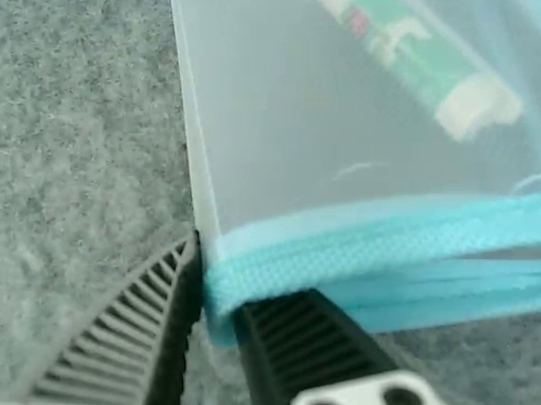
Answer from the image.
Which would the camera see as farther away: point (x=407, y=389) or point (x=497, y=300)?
Point (x=497, y=300).
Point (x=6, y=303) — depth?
0.162m.
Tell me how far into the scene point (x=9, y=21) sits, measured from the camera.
0.184m.
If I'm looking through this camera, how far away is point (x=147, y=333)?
0.090m.
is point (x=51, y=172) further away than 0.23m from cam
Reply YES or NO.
NO.
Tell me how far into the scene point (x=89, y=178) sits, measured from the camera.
0.169m.
